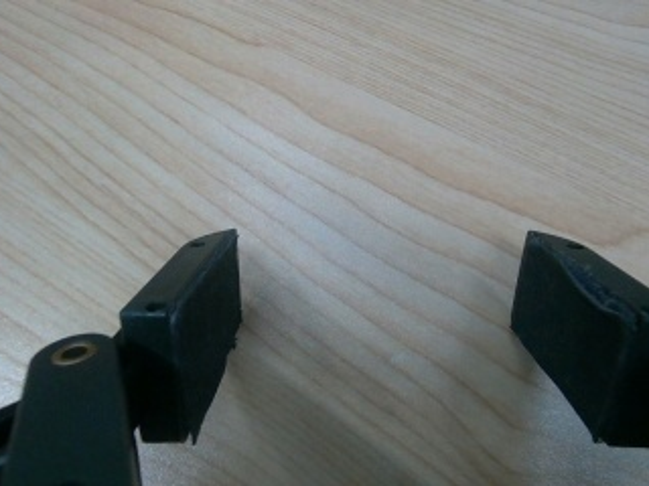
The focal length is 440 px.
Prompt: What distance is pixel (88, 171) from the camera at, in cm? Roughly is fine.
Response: around 13 cm

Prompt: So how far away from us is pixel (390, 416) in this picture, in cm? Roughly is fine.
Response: around 10 cm

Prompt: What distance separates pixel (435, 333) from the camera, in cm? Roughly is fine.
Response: around 10 cm

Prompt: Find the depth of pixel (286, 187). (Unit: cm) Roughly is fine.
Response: around 13 cm

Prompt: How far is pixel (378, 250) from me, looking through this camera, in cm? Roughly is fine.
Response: around 12 cm

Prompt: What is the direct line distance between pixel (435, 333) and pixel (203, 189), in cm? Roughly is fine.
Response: around 7 cm

